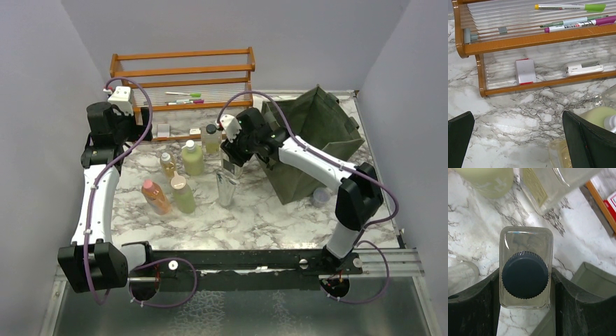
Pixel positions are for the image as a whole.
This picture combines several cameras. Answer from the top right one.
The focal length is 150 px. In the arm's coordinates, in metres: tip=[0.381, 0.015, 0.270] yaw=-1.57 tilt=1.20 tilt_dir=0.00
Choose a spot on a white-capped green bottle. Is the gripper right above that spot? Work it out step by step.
White-capped green bottle: pixel (611, 120)
Where the gripper would land: (522, 134)
Gap right in the image: about 0.146 m
Gap up in the image: about 0.008 m
Image right, in the arm's axes = (cos(yaw), sin(yaw)) = (cos(-1.57), sin(-1.57)) = (0.001, -1.000)
Image up, in the arm's axes = (-sin(yaw), cos(yaw)) = (1.000, 0.001)
Move = gap right * image right + gap up * image up = 0.146 * (0.001, -1.000) + 0.008 * (1.000, 0.001) = (0.008, -0.146) m
Target = tip + move = (0.381, 0.015) + (0.008, -0.146) = (0.389, -0.131) m
Distance to move = sqrt(0.008^2 + (-0.146)^2) = 0.146 m
Lined up (within 0.02 m)? 0.146 >= 0.02, so no
